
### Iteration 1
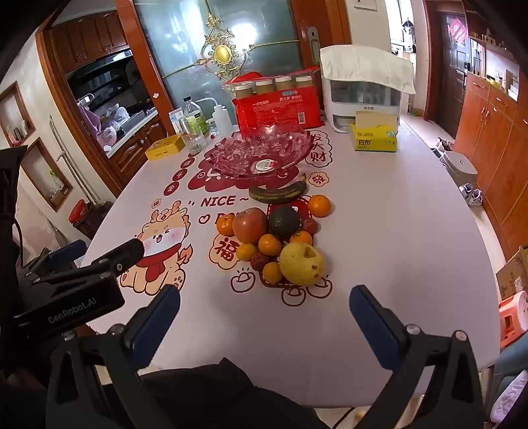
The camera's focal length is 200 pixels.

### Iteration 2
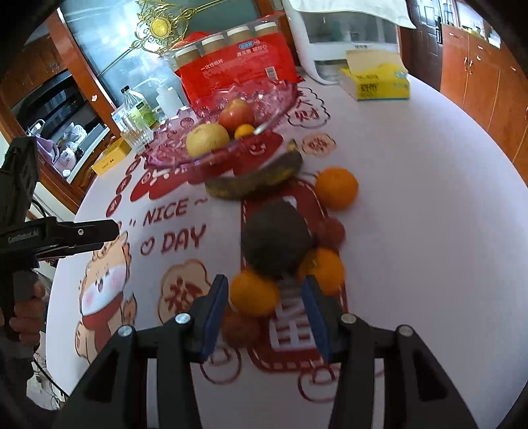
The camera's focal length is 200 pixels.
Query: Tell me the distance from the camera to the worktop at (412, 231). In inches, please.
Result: 6.5 inches
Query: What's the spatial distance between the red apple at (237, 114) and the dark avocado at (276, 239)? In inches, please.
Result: 9.5 inches
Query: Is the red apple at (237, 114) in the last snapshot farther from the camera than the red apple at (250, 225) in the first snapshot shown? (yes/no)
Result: No
